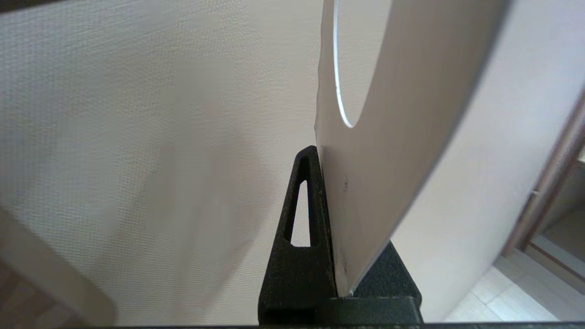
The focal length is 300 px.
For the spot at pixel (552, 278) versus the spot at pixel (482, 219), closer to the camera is the spot at pixel (482, 219).
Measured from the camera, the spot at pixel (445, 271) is 0.750 m away.
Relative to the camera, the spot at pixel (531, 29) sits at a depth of 0.438 m.
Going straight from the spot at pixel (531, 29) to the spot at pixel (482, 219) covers 0.453 m.
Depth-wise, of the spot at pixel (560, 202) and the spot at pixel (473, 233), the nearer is the spot at pixel (473, 233).
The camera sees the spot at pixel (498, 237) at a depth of 0.897 m.
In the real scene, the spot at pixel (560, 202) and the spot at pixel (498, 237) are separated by 0.200 m, point to point.
